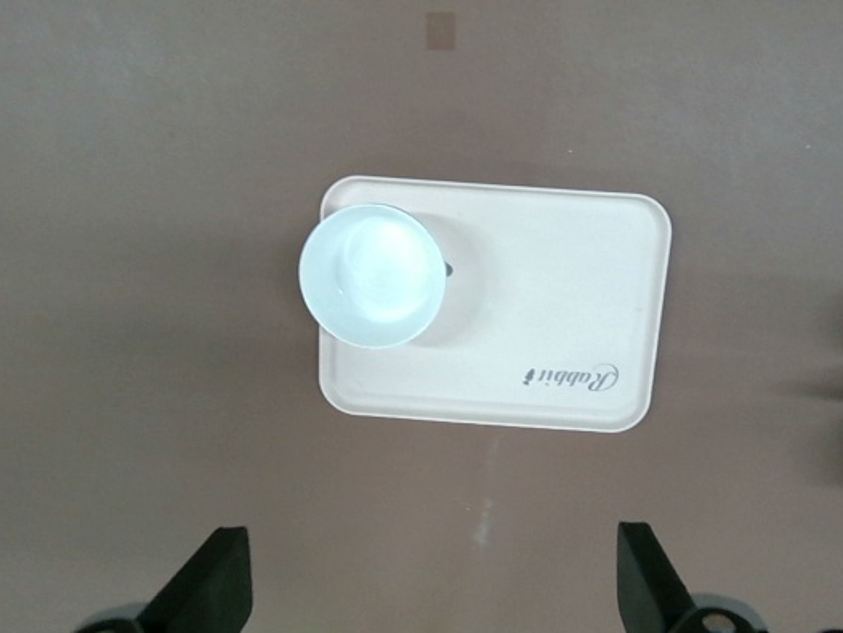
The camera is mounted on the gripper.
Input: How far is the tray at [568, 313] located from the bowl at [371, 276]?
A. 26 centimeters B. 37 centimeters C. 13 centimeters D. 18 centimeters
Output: D
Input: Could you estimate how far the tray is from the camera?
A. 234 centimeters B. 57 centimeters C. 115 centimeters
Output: B
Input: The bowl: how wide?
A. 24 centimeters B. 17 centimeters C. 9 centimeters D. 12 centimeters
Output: D
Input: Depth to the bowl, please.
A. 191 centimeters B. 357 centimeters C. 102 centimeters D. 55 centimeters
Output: D
